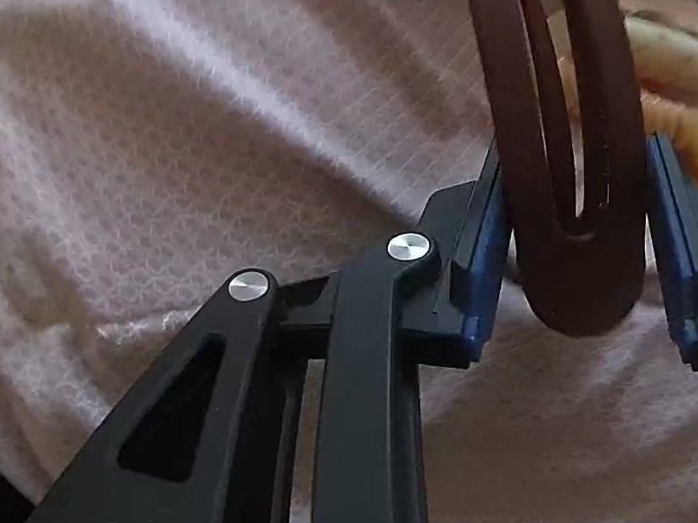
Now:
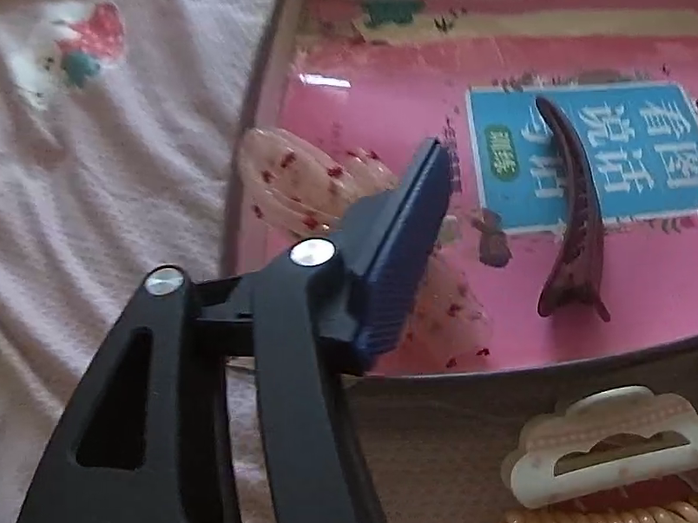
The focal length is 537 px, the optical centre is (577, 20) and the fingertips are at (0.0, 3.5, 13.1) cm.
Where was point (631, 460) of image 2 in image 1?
[668, 32]
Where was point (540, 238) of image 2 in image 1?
out of view
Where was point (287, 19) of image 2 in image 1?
out of view
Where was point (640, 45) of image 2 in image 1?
out of view
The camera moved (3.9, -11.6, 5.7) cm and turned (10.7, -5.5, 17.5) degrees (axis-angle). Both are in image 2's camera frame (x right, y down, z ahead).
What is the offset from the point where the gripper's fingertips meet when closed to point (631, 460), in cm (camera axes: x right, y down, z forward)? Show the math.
Match in image 1: (668, 32)
Lens distortion: too large to triangulate
Depth by eye: about 12.9 cm
Right of the camera: about 1.8 cm
Down from the camera: about 14.2 cm
Offset = (right, down, depth) - fingertips = (1.8, 14.2, 12.9) - (0.0, 3.5, 13.1) = (1.8, 10.7, -0.2) cm
If I closed now, would that point be between the fingertips? no
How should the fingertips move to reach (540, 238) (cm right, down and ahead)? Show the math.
Match in image 1: out of view, so can't triangulate
Depth by eye: about 21.2 cm
Right of the camera: about -1.5 cm
Down from the camera: about 9.2 cm
Offset = (right, down, depth) - fingertips = (-1.5, 9.2, 21.2) - (0.0, 3.5, 13.1) = (-1.5, 5.7, 8.1) cm
If I closed now, would that point be between the fingertips? no
